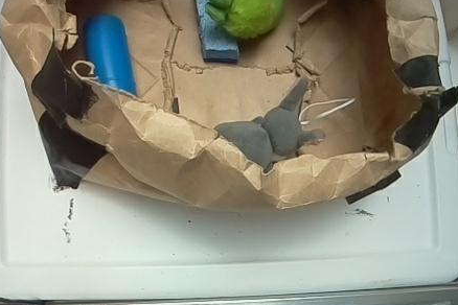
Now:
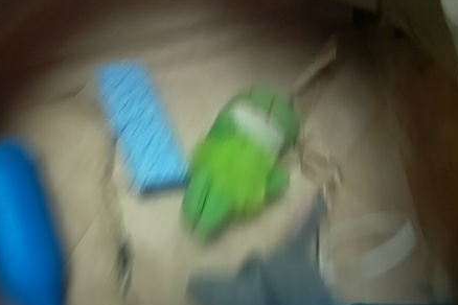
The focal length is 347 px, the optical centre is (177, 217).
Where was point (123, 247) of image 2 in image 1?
[182, 102]
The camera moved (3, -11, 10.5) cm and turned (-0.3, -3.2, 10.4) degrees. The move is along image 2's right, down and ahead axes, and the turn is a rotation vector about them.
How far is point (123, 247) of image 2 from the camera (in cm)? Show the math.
Same point in image 1: (182, 102)
Lens distortion: small
With the camera's turn undone = (182, 102) rotated by (0.3, 3.2, -10.4) degrees = (180, 99)
Disparity in y = 99 − 247 = -148 px
Pixels from centre = 99 − 217 = -118 px
Depth = (focal length × move down − pixels from centre × move ahead) / disparity = (347 × (-11) − (-118) × 10.5) / (-148) = (-3817 − (-1239)) / (-148) = -2578 / (-148) = 17.4 cm
